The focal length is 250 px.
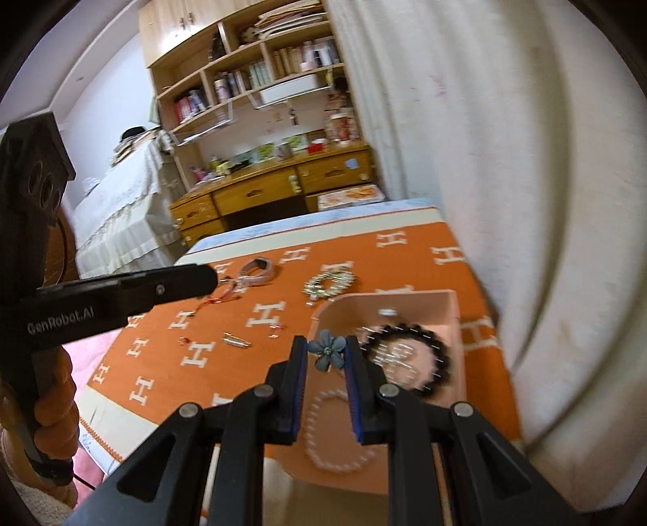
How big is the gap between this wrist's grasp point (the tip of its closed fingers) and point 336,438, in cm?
10.5

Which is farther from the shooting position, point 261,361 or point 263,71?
point 263,71

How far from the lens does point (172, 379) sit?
0.888 ft

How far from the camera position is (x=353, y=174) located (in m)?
1.059

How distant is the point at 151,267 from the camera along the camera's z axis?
1.375 meters

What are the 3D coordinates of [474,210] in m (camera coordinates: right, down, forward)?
(0.190, -0.087, 0.263)

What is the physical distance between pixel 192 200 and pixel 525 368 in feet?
4.885

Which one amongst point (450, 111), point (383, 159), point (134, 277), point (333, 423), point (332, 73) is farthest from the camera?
point (332, 73)

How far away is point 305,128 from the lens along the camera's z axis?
1.388 m

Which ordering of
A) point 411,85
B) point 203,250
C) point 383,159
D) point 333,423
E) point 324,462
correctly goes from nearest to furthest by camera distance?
point 324,462 → point 333,423 → point 411,85 → point 203,250 → point 383,159

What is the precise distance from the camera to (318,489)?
14.2cm

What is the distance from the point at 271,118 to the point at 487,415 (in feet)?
5.765

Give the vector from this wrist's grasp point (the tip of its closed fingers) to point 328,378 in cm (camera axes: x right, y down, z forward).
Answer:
(0.2, 5.8, 9.4)

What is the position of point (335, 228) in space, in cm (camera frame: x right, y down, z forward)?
(2.1, -10.2, 49.4)

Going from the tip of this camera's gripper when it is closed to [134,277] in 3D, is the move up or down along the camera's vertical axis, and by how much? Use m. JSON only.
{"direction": "up", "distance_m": 0.037}

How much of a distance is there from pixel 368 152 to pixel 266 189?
0.519 m

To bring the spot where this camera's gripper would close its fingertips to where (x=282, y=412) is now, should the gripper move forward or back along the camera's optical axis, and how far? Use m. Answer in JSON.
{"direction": "back", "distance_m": 0.056}

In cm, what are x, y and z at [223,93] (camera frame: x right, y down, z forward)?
(-60.2, -110.0, 107.0)

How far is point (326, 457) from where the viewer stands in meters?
0.160

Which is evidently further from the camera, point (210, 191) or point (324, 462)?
point (210, 191)

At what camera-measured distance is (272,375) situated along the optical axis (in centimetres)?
9.1

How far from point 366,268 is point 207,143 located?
5.686 ft

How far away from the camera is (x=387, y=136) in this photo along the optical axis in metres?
0.665

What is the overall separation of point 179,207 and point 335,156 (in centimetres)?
93.5

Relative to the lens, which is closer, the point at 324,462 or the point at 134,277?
the point at 134,277

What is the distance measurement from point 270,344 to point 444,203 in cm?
35.6

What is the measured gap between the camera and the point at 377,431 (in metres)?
0.066
